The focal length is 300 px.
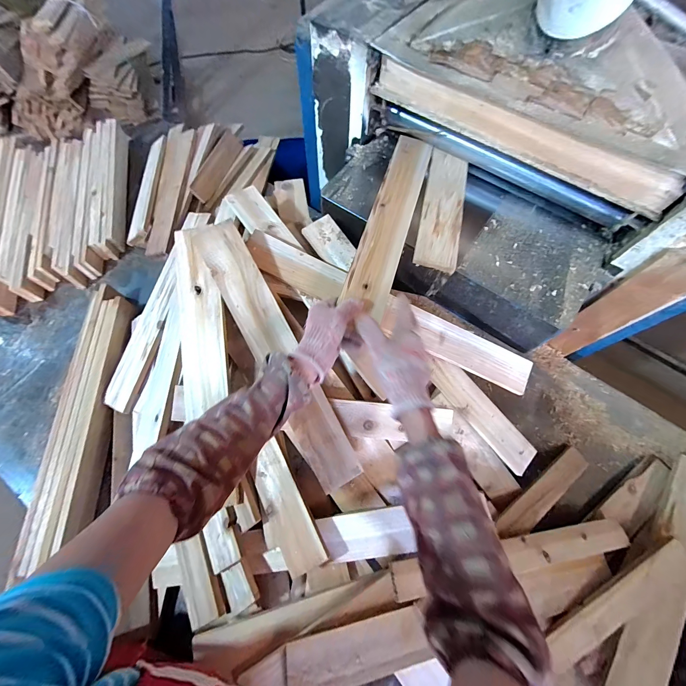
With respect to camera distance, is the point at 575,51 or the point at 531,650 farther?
the point at 575,51

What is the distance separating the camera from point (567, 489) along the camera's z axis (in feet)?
2.062

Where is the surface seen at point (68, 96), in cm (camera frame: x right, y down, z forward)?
(-142.5, -127.8, 156.2)

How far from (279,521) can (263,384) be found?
0.881ft

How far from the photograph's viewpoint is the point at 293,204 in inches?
28.23

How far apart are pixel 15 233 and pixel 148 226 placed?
36.2cm

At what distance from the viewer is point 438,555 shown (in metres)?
0.316

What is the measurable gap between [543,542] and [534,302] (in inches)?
17.07

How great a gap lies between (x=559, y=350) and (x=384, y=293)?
21.75 inches

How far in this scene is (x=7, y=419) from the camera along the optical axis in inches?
26.98

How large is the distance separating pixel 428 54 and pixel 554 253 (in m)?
0.411

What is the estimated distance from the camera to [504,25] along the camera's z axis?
1.441 feet

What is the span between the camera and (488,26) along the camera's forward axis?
44.9 centimetres

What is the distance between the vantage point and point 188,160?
88.9cm

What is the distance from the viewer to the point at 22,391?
707 millimetres

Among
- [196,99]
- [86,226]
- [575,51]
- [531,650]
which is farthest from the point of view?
[196,99]

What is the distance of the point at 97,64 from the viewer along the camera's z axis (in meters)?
1.591

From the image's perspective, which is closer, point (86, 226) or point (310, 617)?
point (310, 617)

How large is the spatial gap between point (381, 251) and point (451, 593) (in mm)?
472

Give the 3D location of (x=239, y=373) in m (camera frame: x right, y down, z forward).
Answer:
(-0.204, 0.061, 0.591)

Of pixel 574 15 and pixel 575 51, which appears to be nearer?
pixel 574 15

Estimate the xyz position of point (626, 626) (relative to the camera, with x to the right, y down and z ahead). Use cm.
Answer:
(48.9, 48.9, 51.9)

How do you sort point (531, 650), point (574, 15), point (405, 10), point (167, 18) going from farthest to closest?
point (167, 18), point (405, 10), point (574, 15), point (531, 650)
